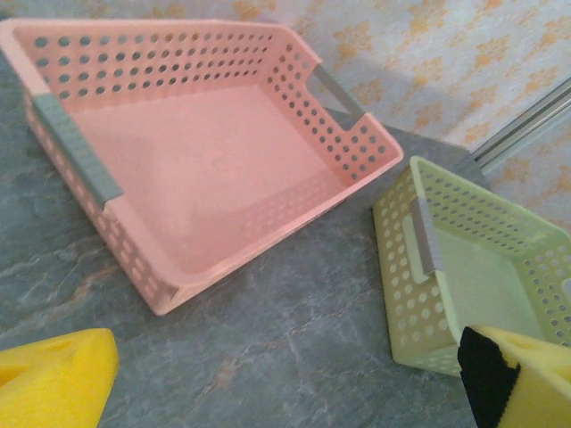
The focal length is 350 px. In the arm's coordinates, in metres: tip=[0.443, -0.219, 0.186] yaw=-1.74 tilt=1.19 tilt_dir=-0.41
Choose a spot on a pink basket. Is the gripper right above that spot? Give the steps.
Pink basket: at (205, 152)
Where the gripper would land: (147, 424)
Offset right in the image ~ 0.000 m
Offset up in the image ~ 0.233 m
Image right, in the arm's axes = (cos(yaw), sin(yaw)) = (cos(-1.74), sin(-1.74)) = (-0.168, -0.986)
Image up, in the arm's axes = (-sin(yaw), cos(yaw)) = (0.986, -0.168)
Move = offset right * image right + offset up * image up = 0.000 * (-0.168, -0.986) + 0.233 * (0.986, -0.168) = (0.230, -0.039) m
New position = tip + move = (0.443, -0.219) + (0.230, -0.039) = (0.673, -0.258) m
Distance to move = sqrt(0.230**2 + (-0.039)**2) = 0.233 m
Lined up (within 0.02 m)? 0.233 >= 0.02, so no
